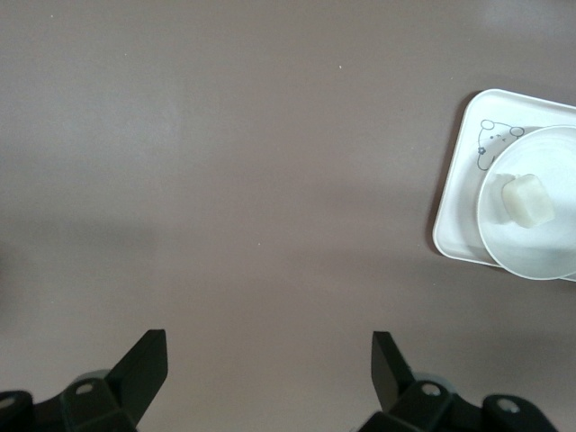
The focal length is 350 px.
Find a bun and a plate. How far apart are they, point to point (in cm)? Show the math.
Bun: at (525, 201), depth ≈ 44.3 cm
Plate: at (540, 247), depth ≈ 47.7 cm
Difference across the image ≈ 7.7 cm
Depth difference = 47.7 − 44.3 = 3.4 cm
Total distance = √(difference across the image² + depth difference²) = √(7.7² + 3.4²) = 8.4 cm
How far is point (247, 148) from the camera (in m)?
0.439
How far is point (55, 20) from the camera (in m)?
0.404
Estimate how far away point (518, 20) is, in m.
0.428
